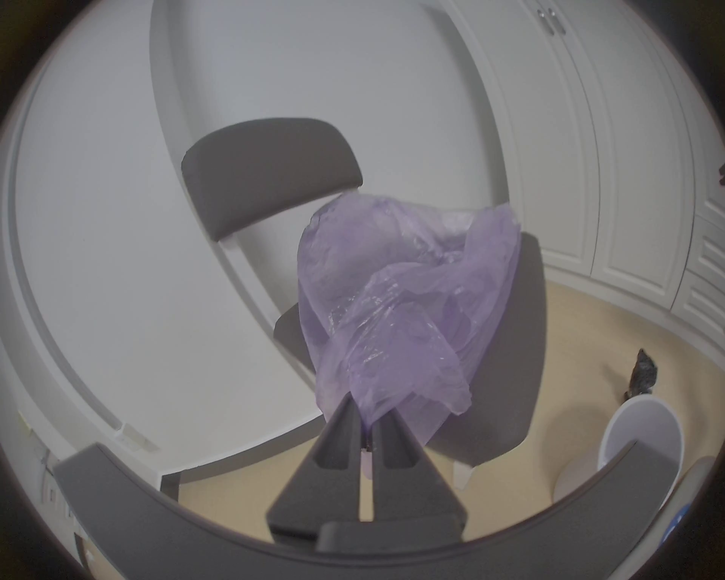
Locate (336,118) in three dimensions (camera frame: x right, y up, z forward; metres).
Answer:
(-0.087, 0.584, 0.528)

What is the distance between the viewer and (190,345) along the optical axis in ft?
1.087

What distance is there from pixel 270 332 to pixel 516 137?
1.079m

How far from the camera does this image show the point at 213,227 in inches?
10.36

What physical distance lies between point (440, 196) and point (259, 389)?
3.207ft

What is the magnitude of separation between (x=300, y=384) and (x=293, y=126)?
60.5 centimetres

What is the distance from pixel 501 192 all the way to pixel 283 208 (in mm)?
1246

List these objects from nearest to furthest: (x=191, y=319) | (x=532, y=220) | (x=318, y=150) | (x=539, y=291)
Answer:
(x=539, y=291), (x=191, y=319), (x=318, y=150), (x=532, y=220)

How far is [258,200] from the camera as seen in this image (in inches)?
11.88

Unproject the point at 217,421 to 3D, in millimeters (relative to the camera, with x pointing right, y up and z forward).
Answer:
(-394, -353, 397)

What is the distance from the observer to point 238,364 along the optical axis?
386 mm

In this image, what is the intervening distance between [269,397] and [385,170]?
2.697 feet

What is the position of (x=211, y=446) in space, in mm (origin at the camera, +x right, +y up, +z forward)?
(-463, -475, 406)

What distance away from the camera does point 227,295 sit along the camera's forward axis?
13.38 inches

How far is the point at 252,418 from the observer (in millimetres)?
436

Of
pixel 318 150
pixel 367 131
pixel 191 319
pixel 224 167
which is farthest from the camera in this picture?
pixel 367 131

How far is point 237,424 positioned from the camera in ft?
1.387

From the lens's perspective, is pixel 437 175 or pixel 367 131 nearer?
pixel 367 131

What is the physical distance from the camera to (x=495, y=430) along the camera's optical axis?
9.6cm

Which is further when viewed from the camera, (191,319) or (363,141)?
(363,141)

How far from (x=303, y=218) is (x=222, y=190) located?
34.6cm

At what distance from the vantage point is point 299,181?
0.352m

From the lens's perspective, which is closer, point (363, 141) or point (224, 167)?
point (224, 167)
